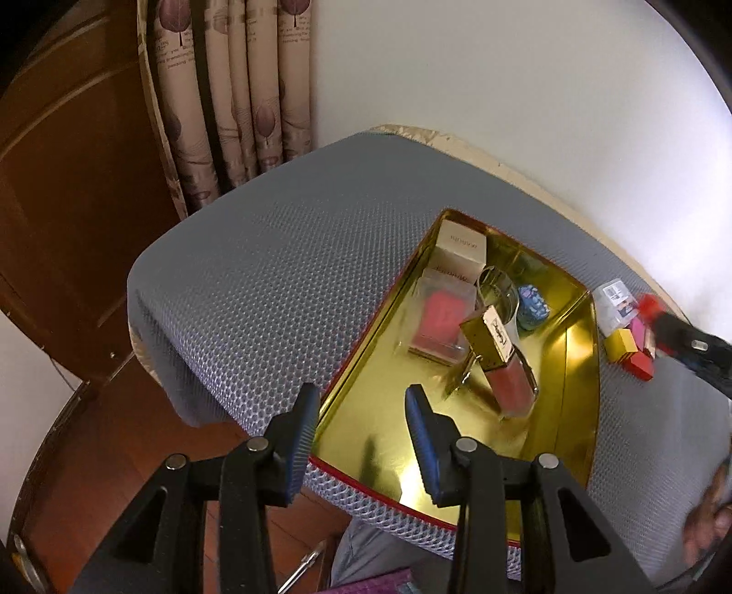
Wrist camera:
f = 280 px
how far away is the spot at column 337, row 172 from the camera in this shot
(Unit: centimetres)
38.1 centimetres
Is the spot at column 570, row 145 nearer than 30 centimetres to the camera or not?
No
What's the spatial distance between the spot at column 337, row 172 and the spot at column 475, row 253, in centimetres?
26.1 centimetres
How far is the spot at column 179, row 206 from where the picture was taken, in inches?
21.6 inches
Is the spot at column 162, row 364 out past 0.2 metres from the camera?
Yes
